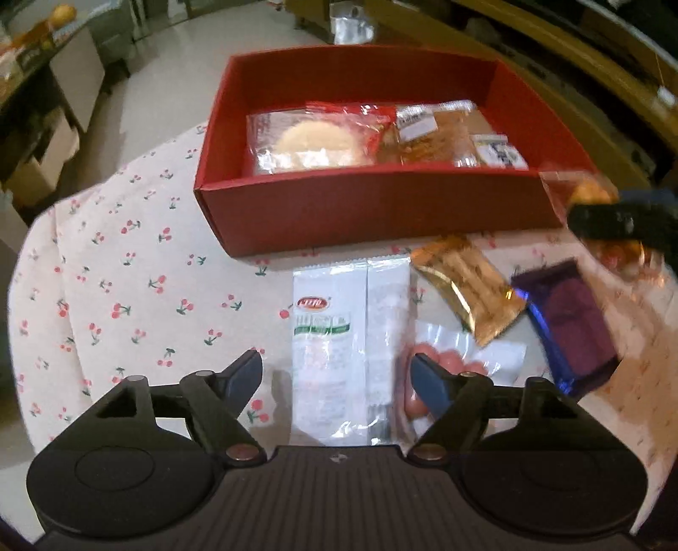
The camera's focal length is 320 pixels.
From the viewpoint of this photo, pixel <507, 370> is 173 millimeters away.
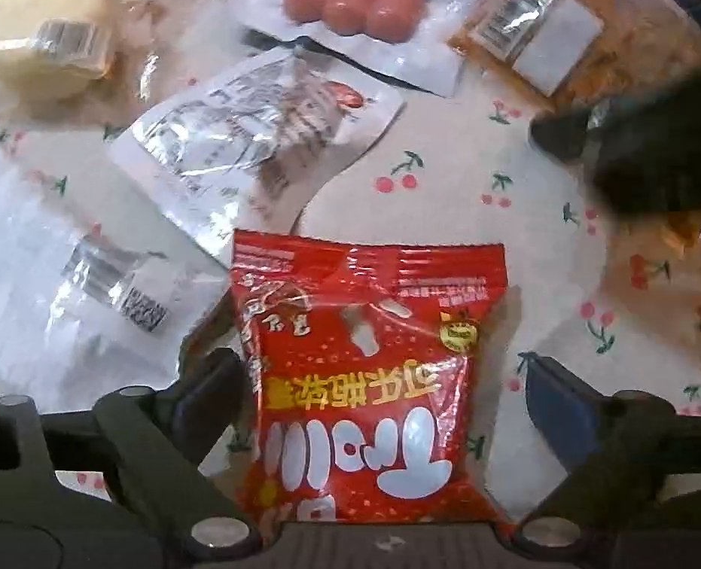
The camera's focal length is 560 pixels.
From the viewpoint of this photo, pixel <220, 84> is 184 millimeters away.
